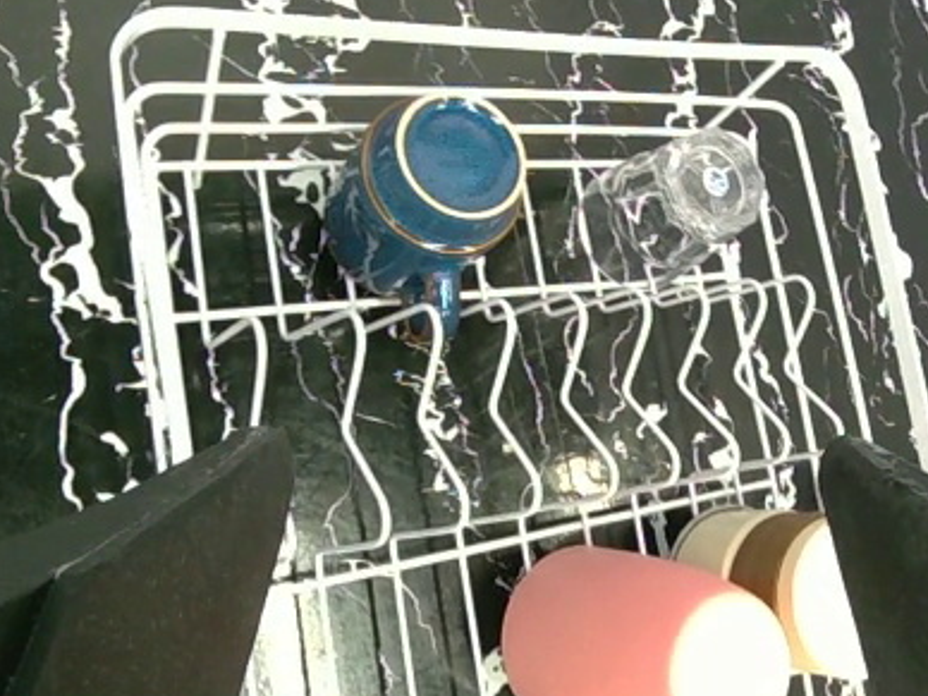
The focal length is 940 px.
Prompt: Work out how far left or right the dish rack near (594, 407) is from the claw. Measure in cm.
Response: right by 1.4 centimeters

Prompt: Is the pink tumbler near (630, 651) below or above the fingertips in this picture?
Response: below

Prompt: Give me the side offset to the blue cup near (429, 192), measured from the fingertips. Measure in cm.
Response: left by 4.8 centimeters

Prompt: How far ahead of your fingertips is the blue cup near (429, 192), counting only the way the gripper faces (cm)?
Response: 16.7 centimeters

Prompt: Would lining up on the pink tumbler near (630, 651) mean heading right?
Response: yes

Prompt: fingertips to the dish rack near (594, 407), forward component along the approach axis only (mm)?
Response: 191 millimeters

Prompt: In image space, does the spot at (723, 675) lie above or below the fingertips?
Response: below

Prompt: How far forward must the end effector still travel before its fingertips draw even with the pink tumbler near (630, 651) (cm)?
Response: 4.4 centimeters

